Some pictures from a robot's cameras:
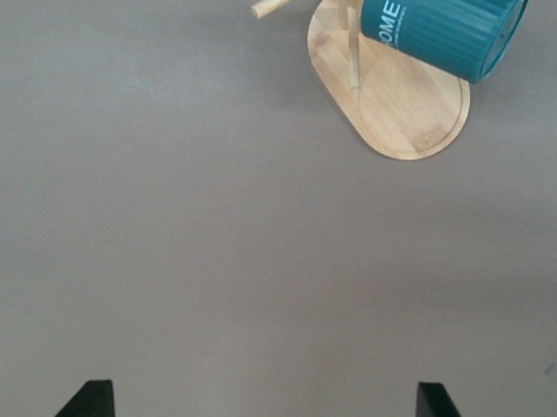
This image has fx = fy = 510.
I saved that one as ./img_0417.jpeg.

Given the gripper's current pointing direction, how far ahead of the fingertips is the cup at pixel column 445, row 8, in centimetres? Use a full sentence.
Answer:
The fingertips would come level with the cup at pixel column 445, row 8 after a forward move of 20.0 centimeters.
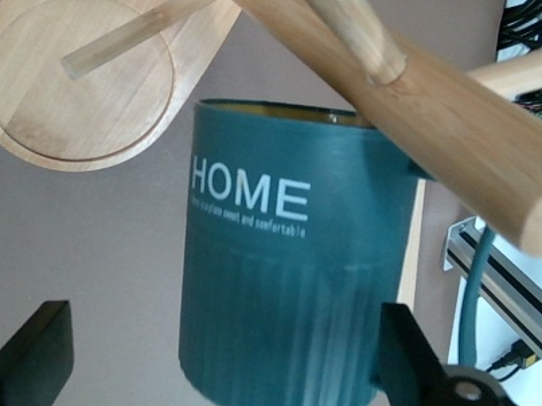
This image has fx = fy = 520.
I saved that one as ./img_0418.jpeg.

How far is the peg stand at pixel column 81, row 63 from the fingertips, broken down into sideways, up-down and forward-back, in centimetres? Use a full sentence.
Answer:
In the end effector's own frame, reaching the peg stand at pixel column 81, row 63 takes a move of 5.8 centimeters left, 8.7 centimeters up and 4.3 centimeters forward.
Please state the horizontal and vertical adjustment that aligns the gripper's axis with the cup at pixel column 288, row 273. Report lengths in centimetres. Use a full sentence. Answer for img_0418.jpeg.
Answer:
You point straight at the cup at pixel column 288, row 273 after moving 1.9 centimeters right and 2.3 centimeters up.
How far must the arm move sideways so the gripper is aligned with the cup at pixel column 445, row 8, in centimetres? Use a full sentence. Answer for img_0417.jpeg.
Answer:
The TCP must translate sideways to align with the cup at pixel column 445, row 8, by 11.1 centimeters right.
